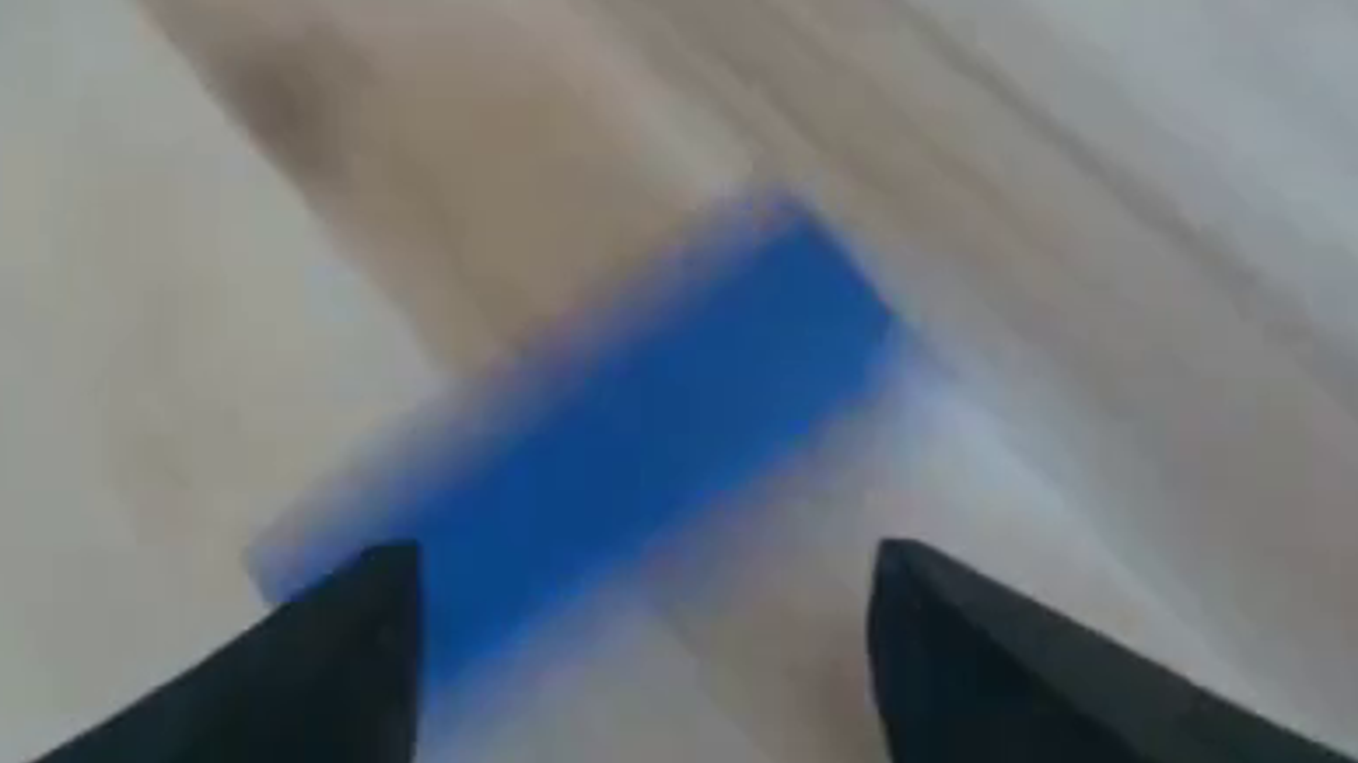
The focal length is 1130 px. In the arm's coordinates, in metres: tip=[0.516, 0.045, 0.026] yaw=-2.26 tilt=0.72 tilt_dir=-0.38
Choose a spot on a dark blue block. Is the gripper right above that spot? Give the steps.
Dark blue block: pixel (582, 446)
Spot straight below the gripper: (686, 621)
Offset right in the picture ≈ -0.011 m
Offset up in the picture ≈ 0.022 m
Picture right, in the arm's axes = (cos(yaw), sin(yaw)) = (cos(-2.26), sin(-2.26)) = (-0.636, -0.772)
Picture up, in the arm's axes = (-sin(yaw), cos(yaw)) = (0.772, -0.636)
Move = offset right × picture right + offset up × picture up = -0.011 × (-0.636, -0.772) + 0.022 × (0.772, -0.636) = (0.024, -0.005) m
Goal = tip + move = (0.516, 0.045) + (0.024, -0.005) = (0.540, 0.040) m
Length of the move = √(0.024² + (-0.005)²) = 0.025 m
Lined up (within 0.02 m)? 0.025 ≥ 0.02, so no
